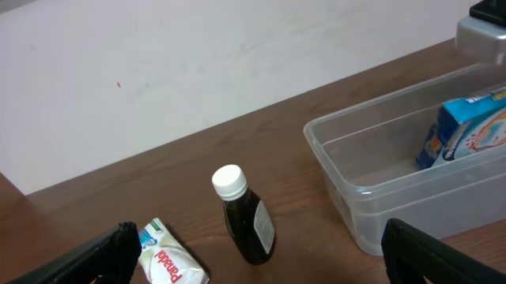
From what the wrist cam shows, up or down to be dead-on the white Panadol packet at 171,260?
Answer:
Down
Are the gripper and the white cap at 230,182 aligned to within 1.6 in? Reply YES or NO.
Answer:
NO
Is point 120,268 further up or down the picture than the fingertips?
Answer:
Down
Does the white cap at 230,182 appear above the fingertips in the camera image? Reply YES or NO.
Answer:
YES
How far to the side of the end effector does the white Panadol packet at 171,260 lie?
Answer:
3.6 in left
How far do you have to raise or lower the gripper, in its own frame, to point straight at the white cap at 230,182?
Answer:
2.5 in down
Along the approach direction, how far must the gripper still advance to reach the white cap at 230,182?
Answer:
4.8 in
